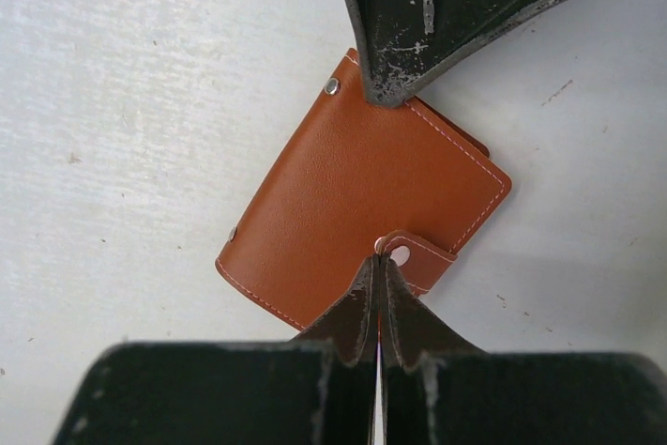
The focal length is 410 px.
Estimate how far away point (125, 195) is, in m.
0.172
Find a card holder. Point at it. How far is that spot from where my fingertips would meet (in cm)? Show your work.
Where the fingertips would meet: pixel (379, 265), depth: about 14.9 cm
Card holder: pixel (384, 182), depth: about 15.8 cm
Ahead = object depth - fingertip depth = 15.8 - 14.9 = 0.9 cm
Right of the fingertips: about 0.2 cm
Down from the fingertips: about -3.1 cm
Straight-line distance = sqrt(ahead^2 + right^2 + down^2) = sqrt(0.9^2 + 0.2^2 + (-3.1)^2) = 3.2 cm
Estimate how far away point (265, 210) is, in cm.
16.0
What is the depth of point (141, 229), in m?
0.177
